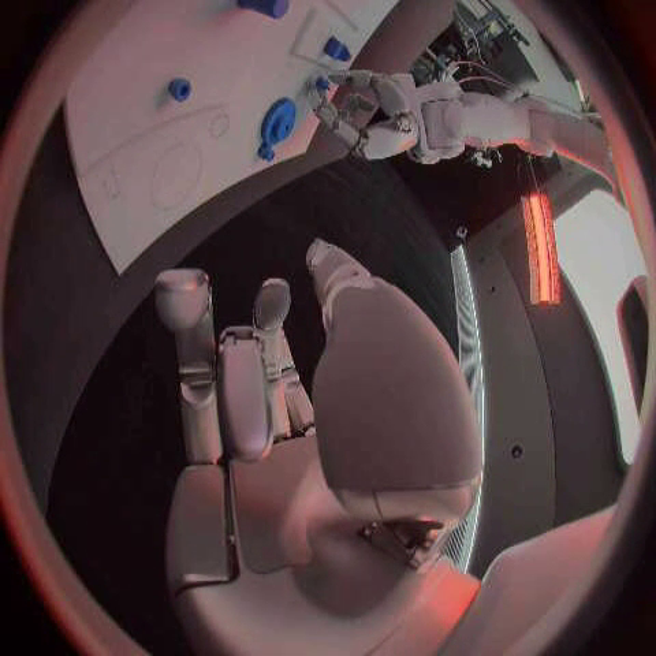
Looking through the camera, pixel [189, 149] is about 11.8 cm away.
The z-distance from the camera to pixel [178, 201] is 15.2 cm.
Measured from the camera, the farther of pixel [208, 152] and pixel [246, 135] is pixel [246, 135].
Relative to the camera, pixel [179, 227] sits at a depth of 19.4 cm.
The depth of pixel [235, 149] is 17.6 cm.
